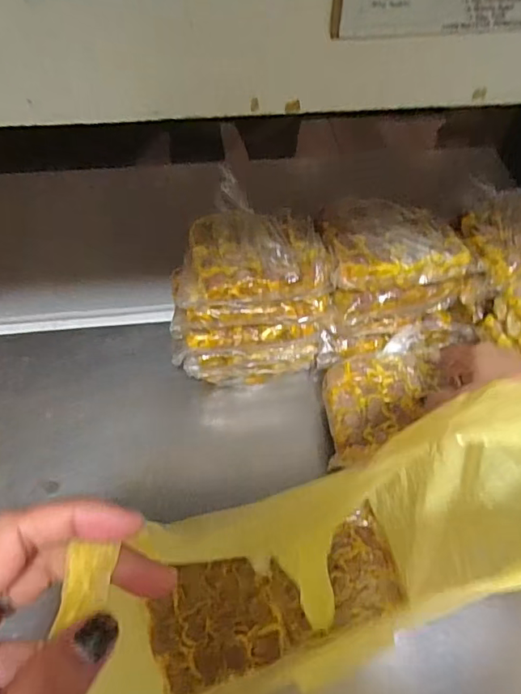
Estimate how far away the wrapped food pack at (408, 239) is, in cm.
56.3
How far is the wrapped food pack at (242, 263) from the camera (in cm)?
55.2
